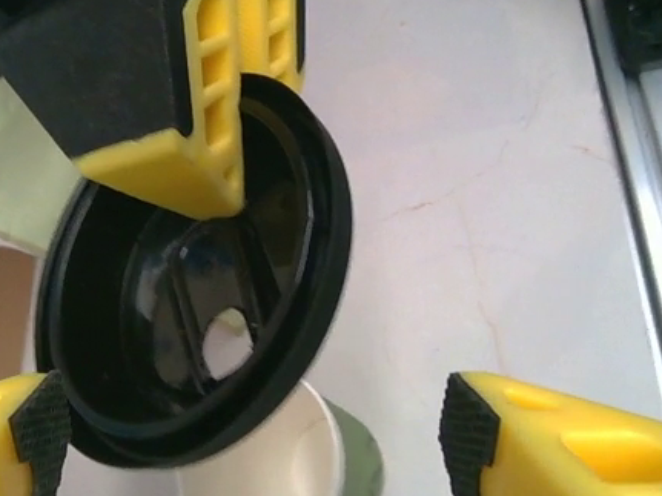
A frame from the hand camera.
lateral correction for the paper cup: right
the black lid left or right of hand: left
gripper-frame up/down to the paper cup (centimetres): down: 26.4
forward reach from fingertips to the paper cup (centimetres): 18.9
